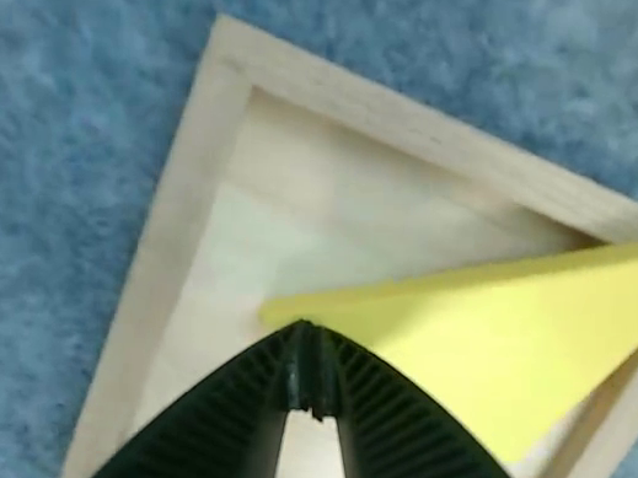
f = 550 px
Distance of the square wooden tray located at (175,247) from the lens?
0.115 meters
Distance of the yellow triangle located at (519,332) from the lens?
0.117 meters
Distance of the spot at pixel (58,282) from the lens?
0.128 meters
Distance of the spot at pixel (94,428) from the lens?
0.129 meters
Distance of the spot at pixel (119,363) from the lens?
0.124 meters
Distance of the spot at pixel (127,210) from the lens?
0.123 meters
